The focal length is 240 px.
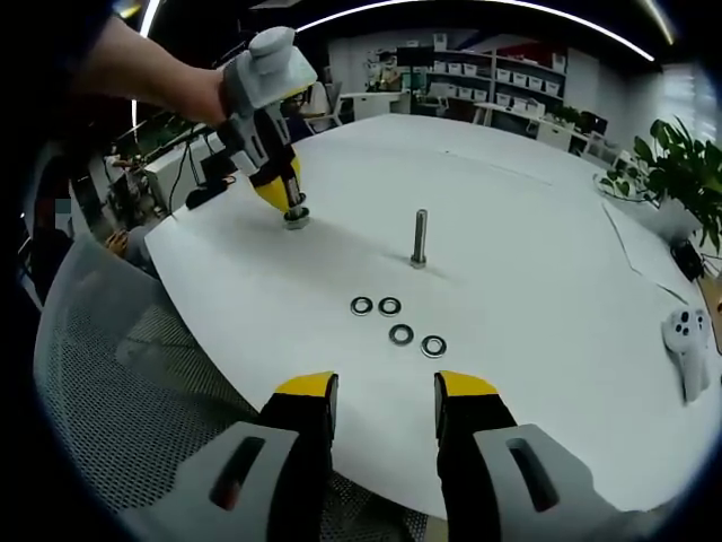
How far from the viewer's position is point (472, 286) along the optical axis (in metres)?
0.215

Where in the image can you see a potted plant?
(678, 171)

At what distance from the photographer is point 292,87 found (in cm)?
15.8

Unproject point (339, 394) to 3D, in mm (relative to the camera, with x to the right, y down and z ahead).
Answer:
(-26, 88, 151)

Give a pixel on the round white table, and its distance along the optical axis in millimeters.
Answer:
(542,283), 209 millimeters

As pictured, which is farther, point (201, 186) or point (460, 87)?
point (460, 87)

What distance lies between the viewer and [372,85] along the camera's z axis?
3.494 m

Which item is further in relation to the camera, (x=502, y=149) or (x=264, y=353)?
(x=502, y=149)

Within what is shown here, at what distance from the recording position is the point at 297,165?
27.6 cm

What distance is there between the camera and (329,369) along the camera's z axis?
0.541ft

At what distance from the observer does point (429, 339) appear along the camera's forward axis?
179mm

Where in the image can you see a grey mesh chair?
[114, 373]

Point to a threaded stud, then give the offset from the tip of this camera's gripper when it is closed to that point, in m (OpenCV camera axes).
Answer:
(420, 236), offset (0.029, -0.085, 0.085)

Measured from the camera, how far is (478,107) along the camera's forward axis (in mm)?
2295

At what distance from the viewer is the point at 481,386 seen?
0.089 meters

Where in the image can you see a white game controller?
(685, 333)

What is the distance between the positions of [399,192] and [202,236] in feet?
1.100

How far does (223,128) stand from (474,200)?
1.131ft

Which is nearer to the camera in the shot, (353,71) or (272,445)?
(272,445)

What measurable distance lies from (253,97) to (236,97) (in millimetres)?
19

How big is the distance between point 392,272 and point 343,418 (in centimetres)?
14.2

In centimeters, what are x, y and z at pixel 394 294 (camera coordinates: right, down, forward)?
(1.6, 2.2, 21.4)
